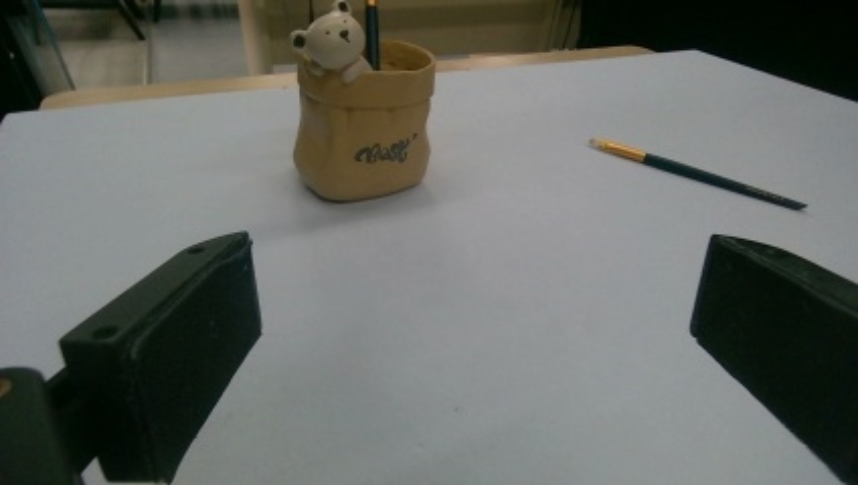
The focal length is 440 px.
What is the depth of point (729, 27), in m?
1.15
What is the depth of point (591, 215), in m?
0.28
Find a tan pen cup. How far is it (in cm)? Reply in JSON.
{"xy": [361, 142], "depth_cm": 23.9}
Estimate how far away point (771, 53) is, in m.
1.08
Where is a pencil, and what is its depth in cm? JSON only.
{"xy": [632, 154], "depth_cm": 34.0}
